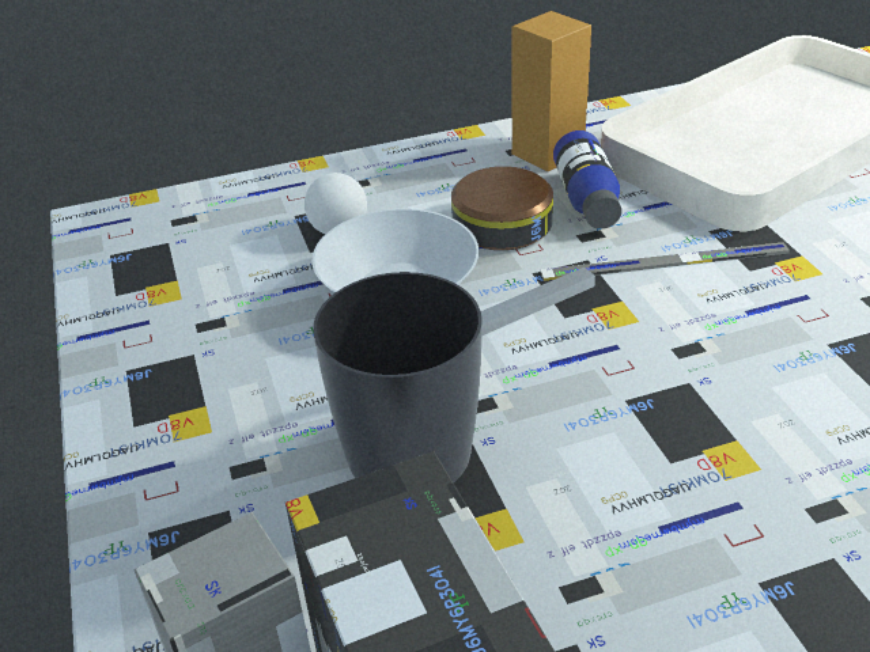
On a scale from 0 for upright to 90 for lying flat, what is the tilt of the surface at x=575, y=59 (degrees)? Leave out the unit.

0

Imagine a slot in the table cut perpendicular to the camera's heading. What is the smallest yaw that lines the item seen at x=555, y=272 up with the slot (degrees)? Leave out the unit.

7

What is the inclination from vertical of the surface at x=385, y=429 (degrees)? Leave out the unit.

4

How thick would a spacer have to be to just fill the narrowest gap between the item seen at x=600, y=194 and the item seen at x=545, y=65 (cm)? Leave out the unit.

0.6

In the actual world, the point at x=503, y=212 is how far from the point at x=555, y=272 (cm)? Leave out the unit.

6.4

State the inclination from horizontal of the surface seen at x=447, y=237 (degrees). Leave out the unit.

46

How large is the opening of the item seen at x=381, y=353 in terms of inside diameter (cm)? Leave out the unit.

9.3

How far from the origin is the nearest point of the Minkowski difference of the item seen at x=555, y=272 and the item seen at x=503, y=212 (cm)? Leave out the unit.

3.4

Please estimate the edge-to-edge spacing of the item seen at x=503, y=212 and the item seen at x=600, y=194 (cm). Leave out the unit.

1.5

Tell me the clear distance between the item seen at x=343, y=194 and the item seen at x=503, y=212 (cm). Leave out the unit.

7.1

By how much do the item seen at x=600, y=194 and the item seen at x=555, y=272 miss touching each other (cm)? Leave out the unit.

4.2

